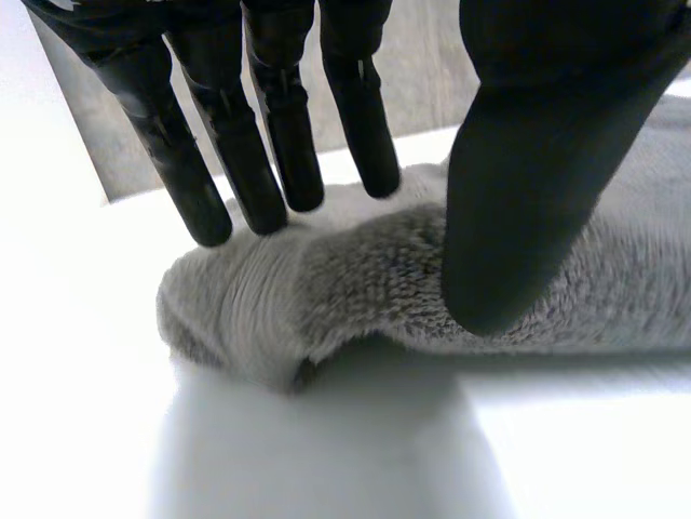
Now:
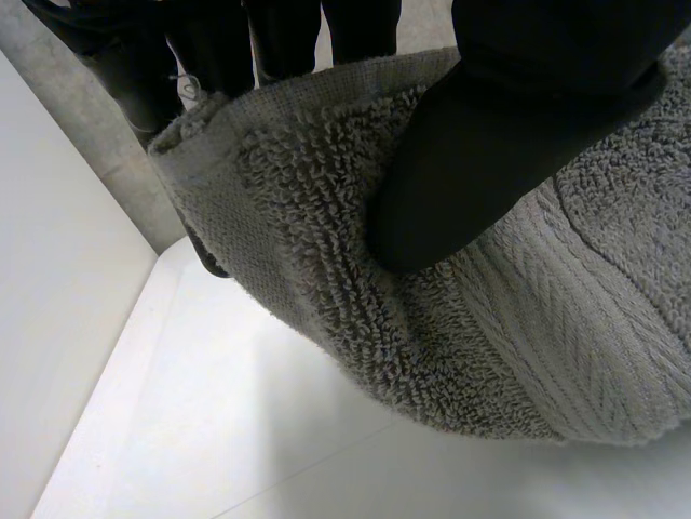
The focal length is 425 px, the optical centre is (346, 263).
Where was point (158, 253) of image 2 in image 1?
[109, 199]
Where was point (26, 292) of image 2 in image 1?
out of view
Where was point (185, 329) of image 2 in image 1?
[80, 262]
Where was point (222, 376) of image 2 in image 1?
[76, 302]
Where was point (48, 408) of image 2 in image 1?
out of view
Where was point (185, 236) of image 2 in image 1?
[141, 192]
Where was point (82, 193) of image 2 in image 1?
[46, 121]
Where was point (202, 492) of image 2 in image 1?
out of view
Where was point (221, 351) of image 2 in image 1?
[91, 284]
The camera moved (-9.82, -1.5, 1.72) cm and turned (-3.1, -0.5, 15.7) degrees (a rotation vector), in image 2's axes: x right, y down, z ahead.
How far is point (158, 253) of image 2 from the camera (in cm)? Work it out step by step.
Same point in image 1: (109, 199)
Lens distortion: small
Without the rotation = (109, 199) rotated by (3.1, 0.5, -15.7) degrees = (101, 242)
Shift in x = 101 - 158 = -57 px
Pixels from centre = 101 - 346 = -245 px
Depth = (focal length × move right - pixels from centre × move ahead) / shift = (425 × (-9.82) - (-245) × 1.72) / (-57) = (-4173.5 - (-421.4)) / (-57) = -3752.1 / (-57) = 65.8 cm
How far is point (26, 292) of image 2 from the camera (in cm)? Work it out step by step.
Same point in image 1: out of view, so can't triangulate
Depth by eye ≈ 37.0 cm
